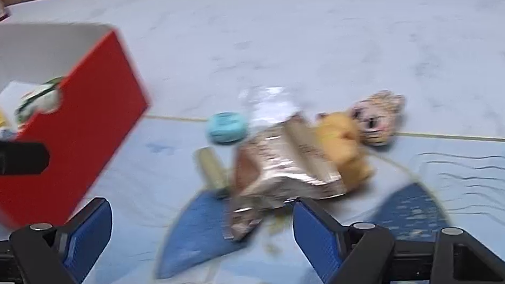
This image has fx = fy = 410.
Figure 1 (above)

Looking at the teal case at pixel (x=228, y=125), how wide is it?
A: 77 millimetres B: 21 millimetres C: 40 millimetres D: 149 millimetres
C
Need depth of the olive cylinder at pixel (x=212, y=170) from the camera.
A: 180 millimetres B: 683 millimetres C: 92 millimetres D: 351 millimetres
D
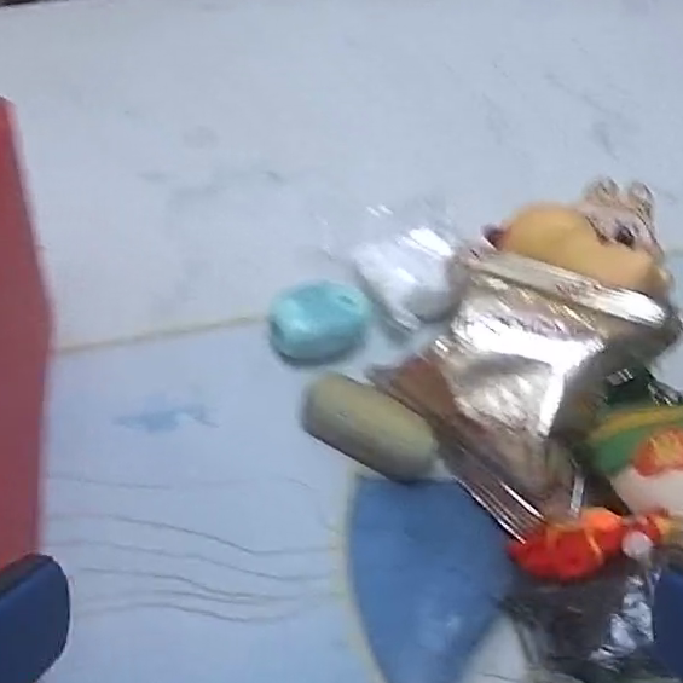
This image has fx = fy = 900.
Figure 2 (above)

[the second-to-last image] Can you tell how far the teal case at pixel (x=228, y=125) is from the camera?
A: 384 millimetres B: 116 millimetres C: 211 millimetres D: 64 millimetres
A
